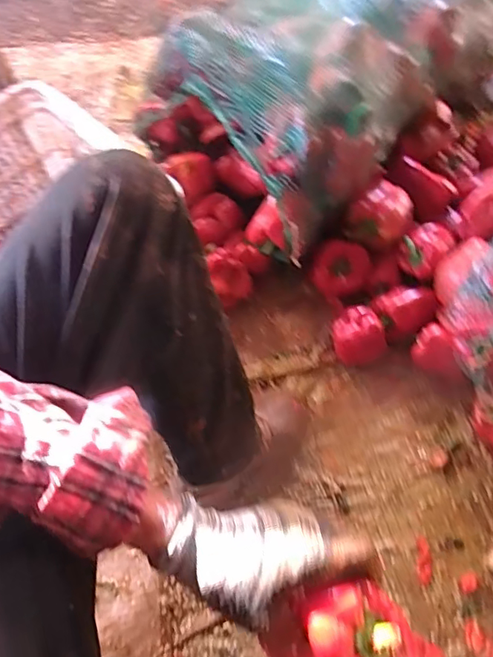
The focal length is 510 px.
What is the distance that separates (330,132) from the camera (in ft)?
2.612

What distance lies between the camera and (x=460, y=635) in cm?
67.2

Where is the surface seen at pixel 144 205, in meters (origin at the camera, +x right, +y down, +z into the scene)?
(-0.077, -0.093, 0.388)

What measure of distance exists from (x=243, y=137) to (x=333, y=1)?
33.0 cm

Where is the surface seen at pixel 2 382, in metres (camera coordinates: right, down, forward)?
(-0.164, 0.036, 0.338)

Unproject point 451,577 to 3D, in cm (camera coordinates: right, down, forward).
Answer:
(28.8, 35.0, 71.2)

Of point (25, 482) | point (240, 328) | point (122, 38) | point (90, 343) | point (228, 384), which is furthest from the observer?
point (122, 38)

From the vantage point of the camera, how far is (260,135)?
84.1cm

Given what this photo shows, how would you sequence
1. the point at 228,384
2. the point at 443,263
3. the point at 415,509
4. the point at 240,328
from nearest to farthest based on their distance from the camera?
the point at 228,384 < the point at 415,509 < the point at 443,263 < the point at 240,328

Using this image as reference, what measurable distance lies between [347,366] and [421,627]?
1.289 feet

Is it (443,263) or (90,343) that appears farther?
(443,263)

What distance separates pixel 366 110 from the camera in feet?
2.664

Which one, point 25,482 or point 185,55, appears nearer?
point 25,482

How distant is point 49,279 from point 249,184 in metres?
0.590

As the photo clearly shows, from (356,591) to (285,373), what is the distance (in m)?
0.536

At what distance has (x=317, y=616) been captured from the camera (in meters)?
0.317

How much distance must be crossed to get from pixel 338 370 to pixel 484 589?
378 mm

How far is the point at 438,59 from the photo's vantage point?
98.0 centimetres

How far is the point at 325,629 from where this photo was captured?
0.313m

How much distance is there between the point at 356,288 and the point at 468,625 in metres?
0.531

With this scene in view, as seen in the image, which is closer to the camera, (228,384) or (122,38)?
(228,384)

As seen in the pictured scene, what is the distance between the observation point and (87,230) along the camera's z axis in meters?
0.377

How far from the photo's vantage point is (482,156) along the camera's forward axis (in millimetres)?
1057
